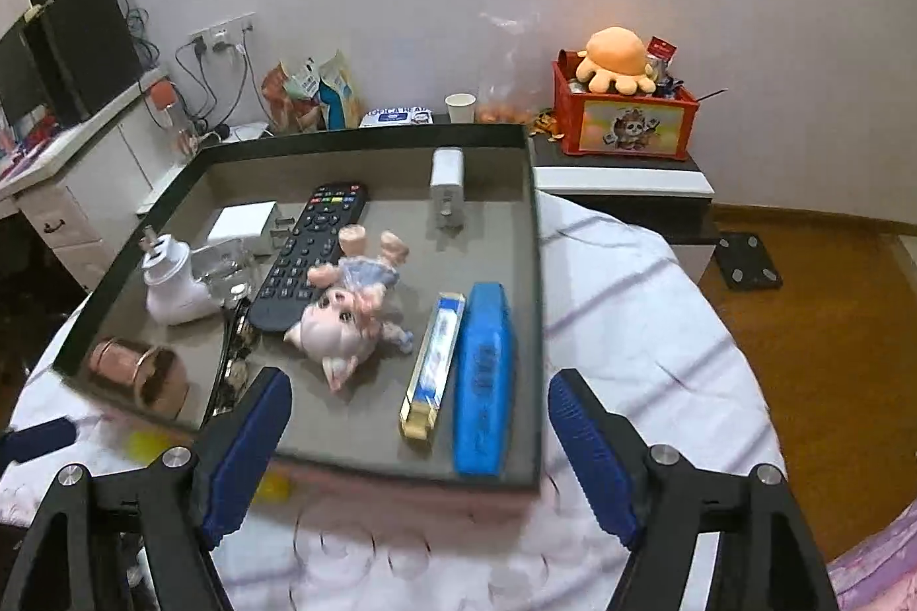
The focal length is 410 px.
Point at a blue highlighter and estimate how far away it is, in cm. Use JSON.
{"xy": [485, 339], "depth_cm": 20.1}
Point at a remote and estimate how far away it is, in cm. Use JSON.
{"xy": [334, 205], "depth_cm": 29.9}
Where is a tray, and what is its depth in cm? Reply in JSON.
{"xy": [345, 434], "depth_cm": 19.2}
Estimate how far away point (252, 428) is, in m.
0.087
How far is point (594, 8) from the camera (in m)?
0.787
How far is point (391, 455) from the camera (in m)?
0.183
